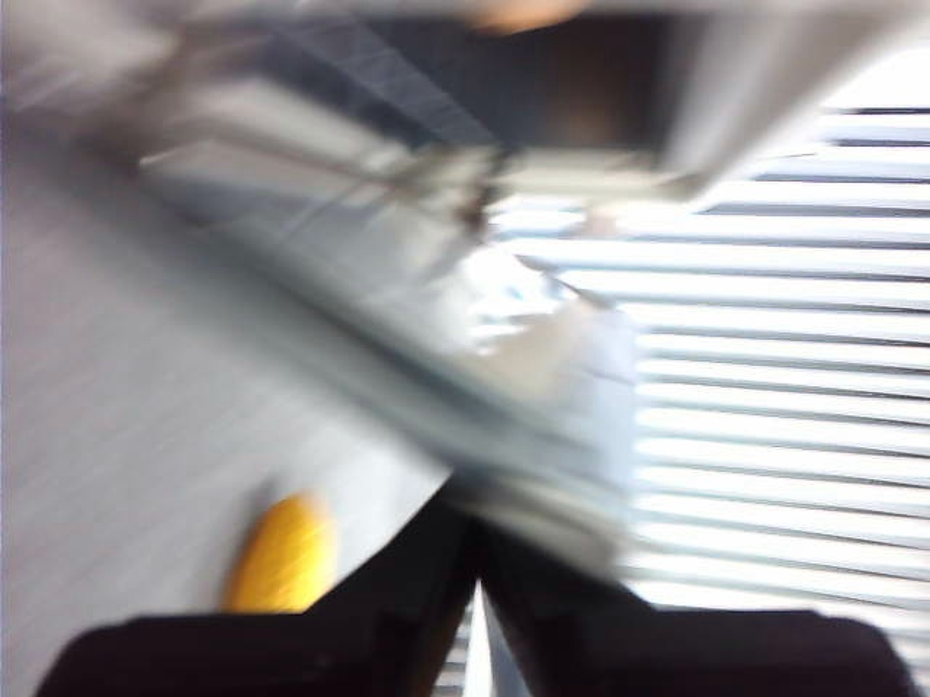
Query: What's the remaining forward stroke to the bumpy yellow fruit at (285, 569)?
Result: About 6.3 in.
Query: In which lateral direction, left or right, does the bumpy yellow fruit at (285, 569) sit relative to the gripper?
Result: Hmm, left.
